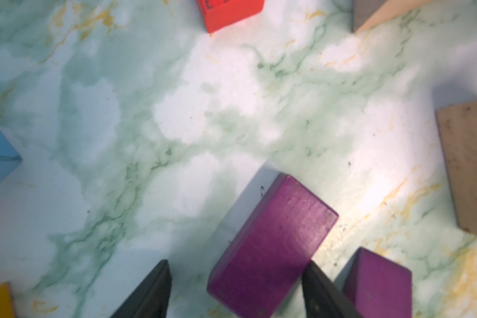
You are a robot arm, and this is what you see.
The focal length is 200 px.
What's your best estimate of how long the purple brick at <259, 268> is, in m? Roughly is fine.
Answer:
0.06 m.
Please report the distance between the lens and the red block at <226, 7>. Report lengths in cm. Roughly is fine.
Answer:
9 cm.
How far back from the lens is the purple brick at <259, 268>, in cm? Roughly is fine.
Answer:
9 cm.
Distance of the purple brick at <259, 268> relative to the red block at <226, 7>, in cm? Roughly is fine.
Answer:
11 cm.
